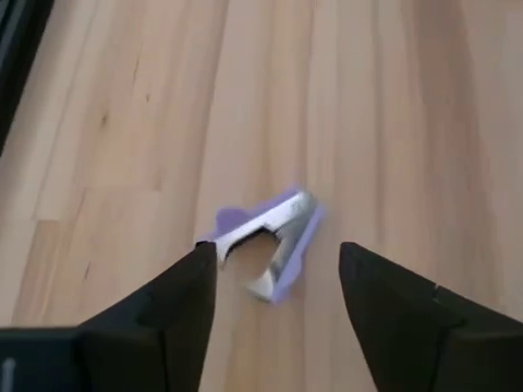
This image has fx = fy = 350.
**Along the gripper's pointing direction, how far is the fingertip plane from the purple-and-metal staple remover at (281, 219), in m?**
approx. 0.064 m

